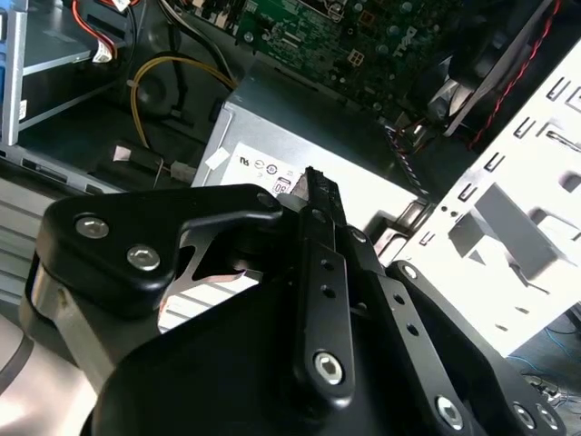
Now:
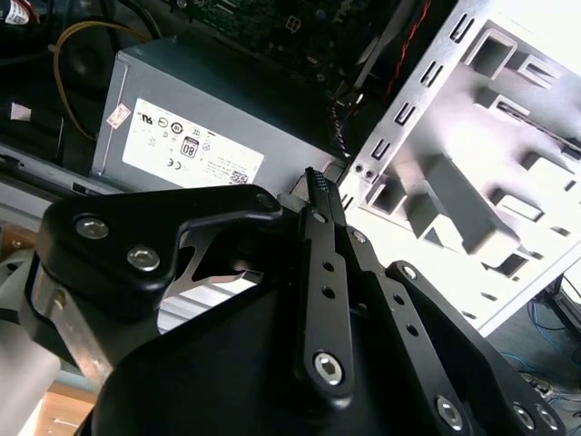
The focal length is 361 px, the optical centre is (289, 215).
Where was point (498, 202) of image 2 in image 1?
[539, 223]
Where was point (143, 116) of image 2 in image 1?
[241, 159]
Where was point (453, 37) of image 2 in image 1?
[549, 96]
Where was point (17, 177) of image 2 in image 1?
hidden
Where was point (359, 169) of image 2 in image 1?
[444, 209]
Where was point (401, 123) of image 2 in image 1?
[490, 169]
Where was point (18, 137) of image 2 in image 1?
[118, 176]
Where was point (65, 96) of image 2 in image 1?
[141, 128]
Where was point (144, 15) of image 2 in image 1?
[212, 48]
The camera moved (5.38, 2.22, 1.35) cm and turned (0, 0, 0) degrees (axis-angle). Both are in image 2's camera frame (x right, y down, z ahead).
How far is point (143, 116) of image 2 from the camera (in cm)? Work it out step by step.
Match in image 1: (241, 159)
Lens distortion: small
Corrected for the turn = (241, 159) rotated by (0, 0, 0) degrees = (241, 159)
Shift in x = 241 - 143 = 98 px
Pixels from centre = 241 - 289 = -48 px
Depth = (focal length * move right - pixels from centre * move ahead) / shift = (361 * 5.38 - (-48) * 1.35) / 98 = (1942.18 - (-64.8)) / 98 = 2006.98 / 98 = 20.5 cm
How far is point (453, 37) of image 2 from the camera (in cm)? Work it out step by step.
Match in image 1: (549, 96)
Lens distortion: small
Corrected for the turn = (549, 96) rotated by (0, 0, 0) degrees = (549, 96)
Shift in x = 549 - 453 = 96 px
Pixels from centre = 549 - 289 = 260 px
Depth = (focal length * move right - pixels from centre * move ahead) / shift = (361 * 5.38 - 260 * 1.35) / 96 = (1942.18 - 351) / 96 = 1591.18 / 96 = 16.6 cm
